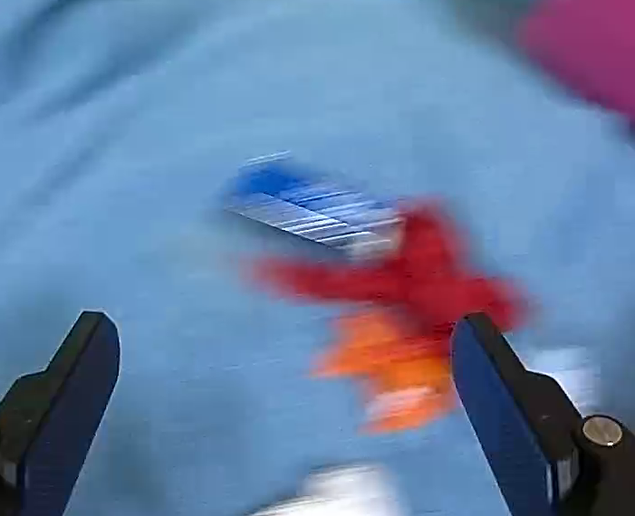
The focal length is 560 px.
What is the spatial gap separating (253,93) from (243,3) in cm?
21.0

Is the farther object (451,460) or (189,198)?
(189,198)

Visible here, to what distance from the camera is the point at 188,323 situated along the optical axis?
34.6 centimetres

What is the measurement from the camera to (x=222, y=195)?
1.367 feet

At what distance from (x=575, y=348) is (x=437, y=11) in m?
0.48

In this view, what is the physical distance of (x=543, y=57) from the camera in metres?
0.56

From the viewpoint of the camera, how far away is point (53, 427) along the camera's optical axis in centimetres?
8.0

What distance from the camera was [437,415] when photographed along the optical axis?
30.5 cm

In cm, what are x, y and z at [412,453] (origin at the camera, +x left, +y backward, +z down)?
(-5.3, -29.4, 11.0)

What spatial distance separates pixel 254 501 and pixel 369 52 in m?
0.46

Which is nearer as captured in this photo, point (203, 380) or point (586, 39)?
point (203, 380)

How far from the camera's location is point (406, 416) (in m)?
0.30

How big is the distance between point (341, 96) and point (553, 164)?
203mm

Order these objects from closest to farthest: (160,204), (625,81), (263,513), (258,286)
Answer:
(263,513)
(258,286)
(160,204)
(625,81)

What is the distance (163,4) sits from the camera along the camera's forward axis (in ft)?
1.92

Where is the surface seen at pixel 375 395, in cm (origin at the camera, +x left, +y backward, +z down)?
(-3.4, -31.6, 8.0)

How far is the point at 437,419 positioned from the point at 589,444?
23.8 centimetres

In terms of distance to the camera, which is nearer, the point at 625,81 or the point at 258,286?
the point at 258,286

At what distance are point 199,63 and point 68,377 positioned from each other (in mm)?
513

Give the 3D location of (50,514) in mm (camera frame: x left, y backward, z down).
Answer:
(41, -75, 43)

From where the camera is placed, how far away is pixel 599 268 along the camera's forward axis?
0.37 m

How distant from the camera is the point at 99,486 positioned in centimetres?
27.6

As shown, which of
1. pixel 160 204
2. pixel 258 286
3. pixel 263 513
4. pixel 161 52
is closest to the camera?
pixel 263 513
